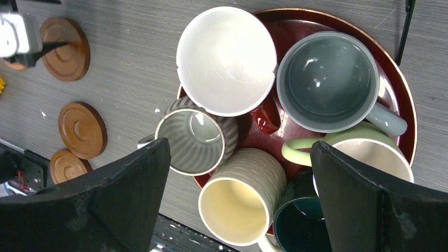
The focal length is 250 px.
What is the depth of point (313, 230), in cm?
32.6
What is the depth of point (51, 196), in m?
0.066
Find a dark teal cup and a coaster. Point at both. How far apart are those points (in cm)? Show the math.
Dark teal cup: at (300, 230), depth ≈ 31.9 cm
Coaster: at (81, 125), depth ≈ 46.5 cm
Offset in the image plane ≈ 39.4 cm
Depth offset = 46.5 - 31.9 = 14.6 cm
Distance = sqrt(offset in the image plane^2 + depth offset^2) = sqrt(39.4^2 + 14.6^2) = 42.0 cm
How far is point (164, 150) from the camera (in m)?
0.139
